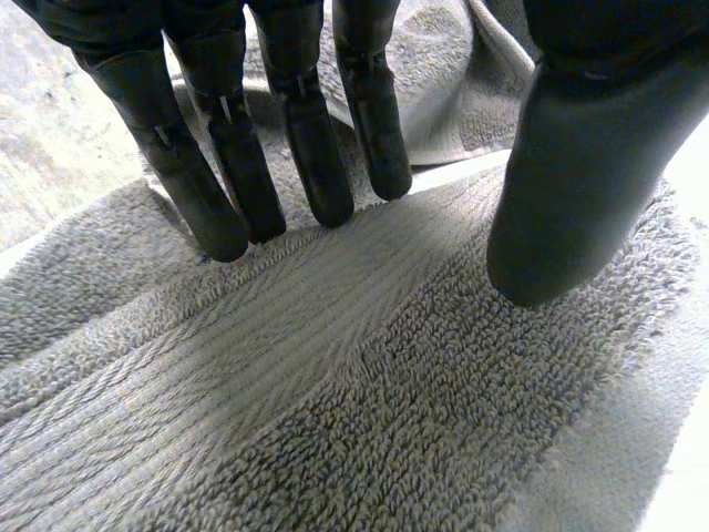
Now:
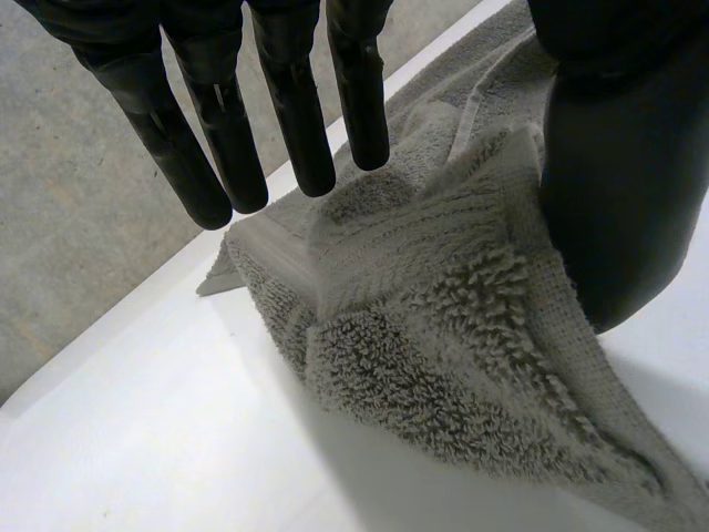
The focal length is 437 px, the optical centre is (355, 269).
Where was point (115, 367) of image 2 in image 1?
out of view
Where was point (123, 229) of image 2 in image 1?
out of view
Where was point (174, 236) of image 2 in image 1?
out of view
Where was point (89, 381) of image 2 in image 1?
out of view
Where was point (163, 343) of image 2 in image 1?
out of view
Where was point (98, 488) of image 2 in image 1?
out of view
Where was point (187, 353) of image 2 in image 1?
out of view
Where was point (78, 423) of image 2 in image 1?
out of view
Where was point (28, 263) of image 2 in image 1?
out of view
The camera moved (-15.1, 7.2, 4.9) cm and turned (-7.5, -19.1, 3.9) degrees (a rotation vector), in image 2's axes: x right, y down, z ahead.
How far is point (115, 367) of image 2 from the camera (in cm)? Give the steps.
In image 1: out of view, so can't triangulate
Estimated depth: about 37.9 cm
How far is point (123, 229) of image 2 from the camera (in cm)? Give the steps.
In image 1: out of view, so can't triangulate
Estimated depth: about 59.1 cm
